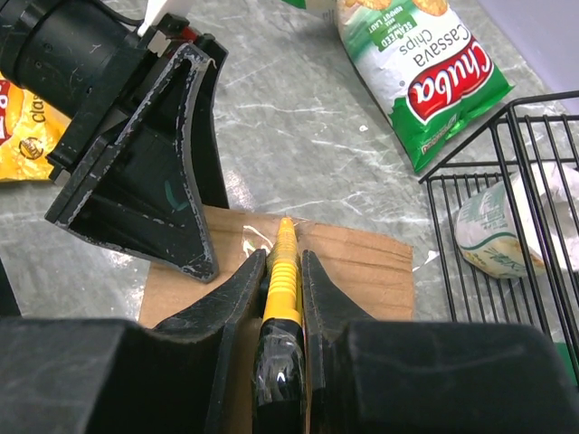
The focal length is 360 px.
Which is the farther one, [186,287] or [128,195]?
[186,287]

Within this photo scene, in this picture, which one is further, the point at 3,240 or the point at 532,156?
the point at 532,156

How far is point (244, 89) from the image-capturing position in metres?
0.452

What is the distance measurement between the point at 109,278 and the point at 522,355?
1.350 feet

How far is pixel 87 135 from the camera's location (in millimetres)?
165

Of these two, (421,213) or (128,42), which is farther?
(421,213)

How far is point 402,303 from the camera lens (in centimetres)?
21.3

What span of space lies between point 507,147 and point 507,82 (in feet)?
0.266

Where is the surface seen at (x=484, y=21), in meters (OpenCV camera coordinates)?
(0.276, -0.285, 0.517)

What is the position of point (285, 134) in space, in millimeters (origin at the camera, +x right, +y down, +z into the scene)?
(-14, -100, 439)

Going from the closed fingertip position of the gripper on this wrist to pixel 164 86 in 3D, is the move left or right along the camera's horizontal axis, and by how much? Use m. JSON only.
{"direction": "left", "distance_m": 0.048}

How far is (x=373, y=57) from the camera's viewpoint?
39.3cm

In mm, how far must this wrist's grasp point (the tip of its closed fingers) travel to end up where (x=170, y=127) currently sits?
79

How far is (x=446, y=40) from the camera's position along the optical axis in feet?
1.279

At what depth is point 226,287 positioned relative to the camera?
0.101 meters

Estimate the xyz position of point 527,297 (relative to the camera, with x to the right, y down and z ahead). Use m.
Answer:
(0.264, 0.095, 0.401)

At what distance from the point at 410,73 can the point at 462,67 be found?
6.5cm

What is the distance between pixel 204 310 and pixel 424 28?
407 millimetres

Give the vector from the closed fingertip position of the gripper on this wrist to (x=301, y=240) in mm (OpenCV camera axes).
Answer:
(9, -3, 68)

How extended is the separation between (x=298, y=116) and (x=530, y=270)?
0.301 meters

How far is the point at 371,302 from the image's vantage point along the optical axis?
0.212 m

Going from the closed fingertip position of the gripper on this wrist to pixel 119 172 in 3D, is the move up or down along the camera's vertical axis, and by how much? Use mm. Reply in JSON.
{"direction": "up", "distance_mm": 39}

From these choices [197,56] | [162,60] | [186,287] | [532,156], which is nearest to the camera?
[197,56]

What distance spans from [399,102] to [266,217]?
0.258 m

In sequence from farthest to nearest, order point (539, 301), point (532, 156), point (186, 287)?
point (532, 156), point (539, 301), point (186, 287)

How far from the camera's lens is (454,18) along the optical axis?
1.304 feet

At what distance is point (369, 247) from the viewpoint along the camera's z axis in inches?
8.67
